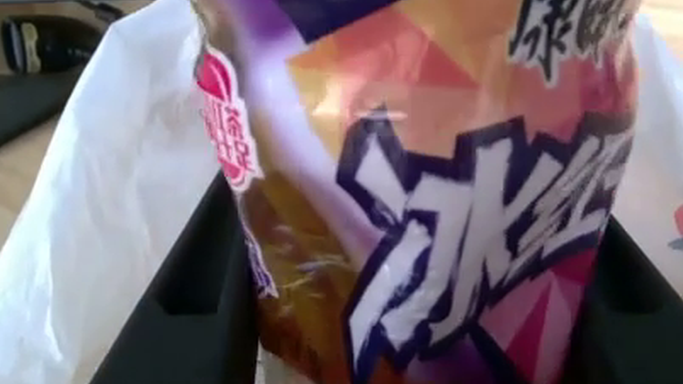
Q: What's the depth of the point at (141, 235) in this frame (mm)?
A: 221 mm.
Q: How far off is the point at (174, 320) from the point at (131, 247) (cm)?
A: 14.2 cm.
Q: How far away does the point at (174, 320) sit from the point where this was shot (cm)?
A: 7.9 cm.
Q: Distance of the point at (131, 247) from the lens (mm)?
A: 210 mm.
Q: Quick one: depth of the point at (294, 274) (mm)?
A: 76 mm.
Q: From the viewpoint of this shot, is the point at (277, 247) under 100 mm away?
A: Yes.
